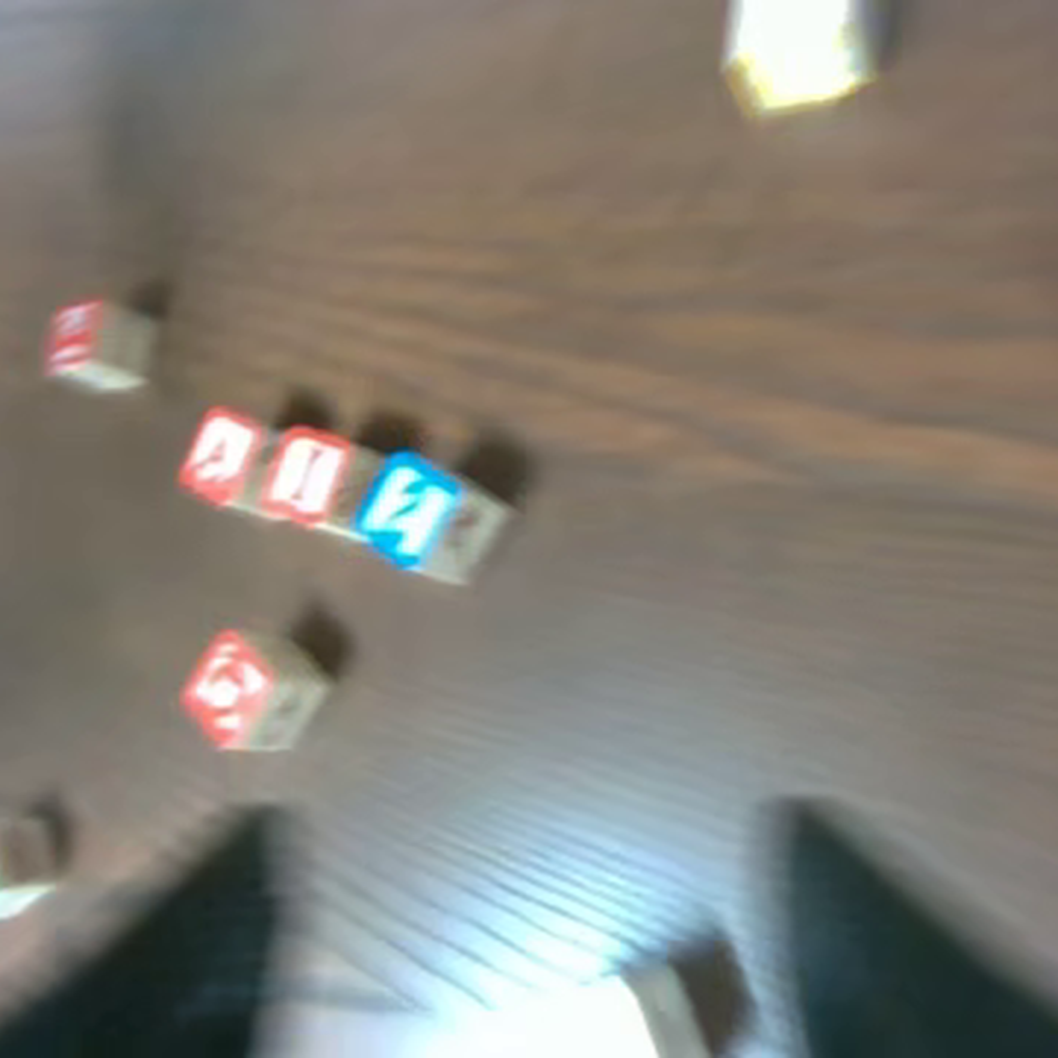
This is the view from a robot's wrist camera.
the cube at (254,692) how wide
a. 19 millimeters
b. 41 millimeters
b
